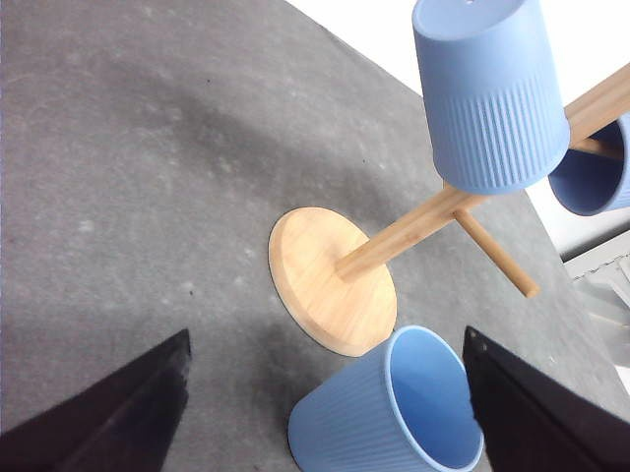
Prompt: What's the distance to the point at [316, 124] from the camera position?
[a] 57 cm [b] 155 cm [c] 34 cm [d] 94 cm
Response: a

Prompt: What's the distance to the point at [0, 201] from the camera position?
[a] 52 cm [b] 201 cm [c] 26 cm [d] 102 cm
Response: c

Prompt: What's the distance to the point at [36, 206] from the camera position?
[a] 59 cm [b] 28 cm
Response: b

